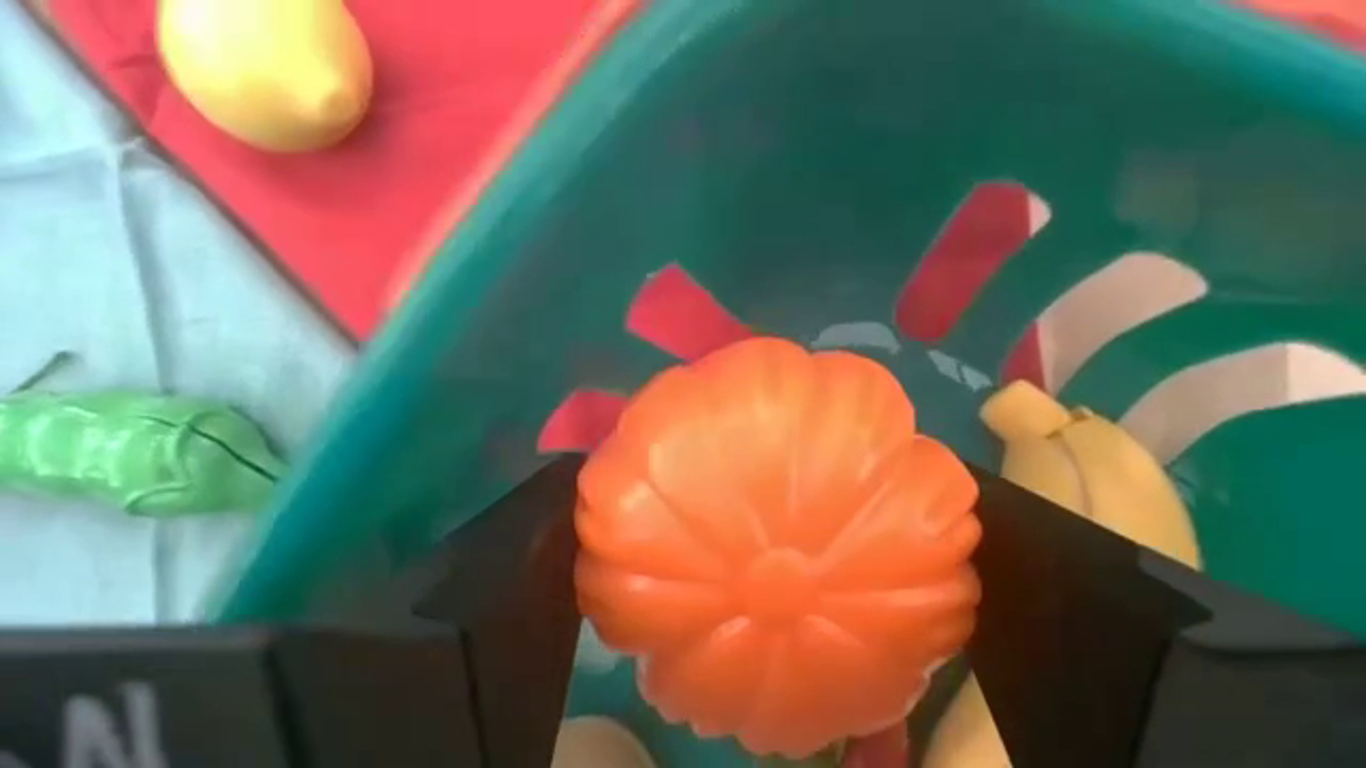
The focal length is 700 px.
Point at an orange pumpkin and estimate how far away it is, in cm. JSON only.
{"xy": [777, 542], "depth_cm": 8.3}
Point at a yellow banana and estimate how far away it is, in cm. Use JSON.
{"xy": [1089, 481], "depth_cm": 12.8}
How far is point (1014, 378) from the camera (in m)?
0.150
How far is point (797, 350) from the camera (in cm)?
9.2
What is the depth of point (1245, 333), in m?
0.126
